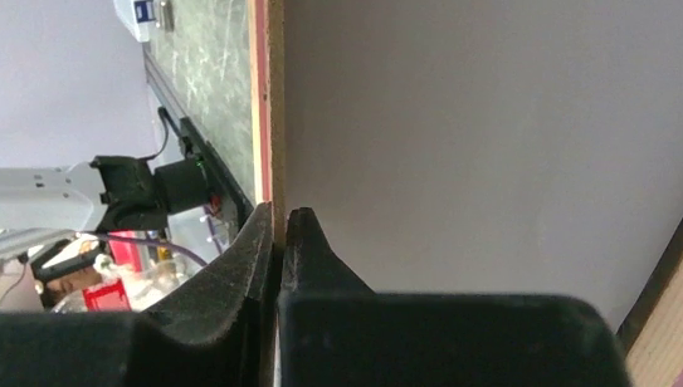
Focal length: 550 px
larger camera distance the spot at 166,207 or the spot at 210,246: the spot at 210,246
the spot at 44,265 / the spot at 186,97 distance: 908 millimeters
farthest of the spot at 44,265 and the spot at 186,97: the spot at 44,265
viewer distance to the spot at 79,64: 794 millimeters
